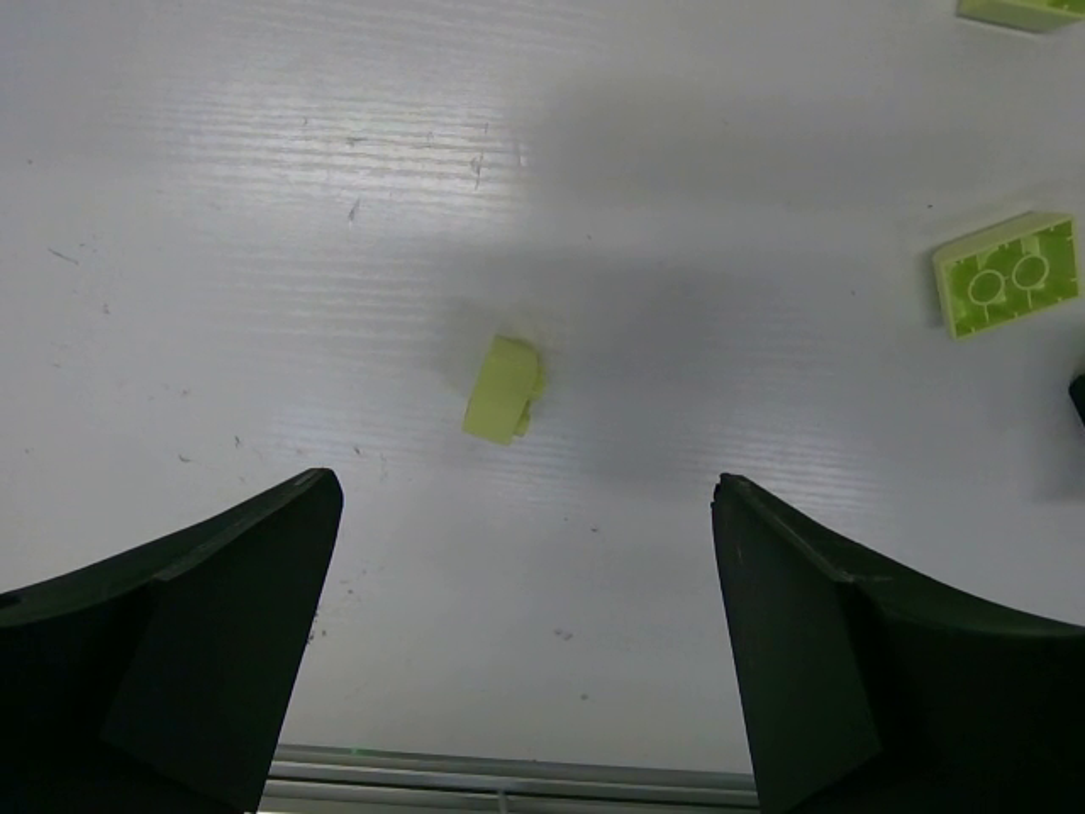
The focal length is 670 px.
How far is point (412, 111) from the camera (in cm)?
24.0
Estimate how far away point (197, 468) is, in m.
0.29
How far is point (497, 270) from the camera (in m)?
0.26
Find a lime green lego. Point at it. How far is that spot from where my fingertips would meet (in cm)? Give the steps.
Where the fingertips would meet: pixel (515, 487), depth ≈ 14.9 cm
Lime green lego: pixel (1004, 272), depth ≈ 24.0 cm
Forward = object depth − fingertip depth = 24.0 − 14.9 = 9.1 cm
Right of the fingertips ≈ 17.5 cm
Down from the fingertips ≈ -6.8 cm
Distance = √(forward² + right² + down²) = √(9.1² + 17.5² + (-6.8)²) = 20.9 cm
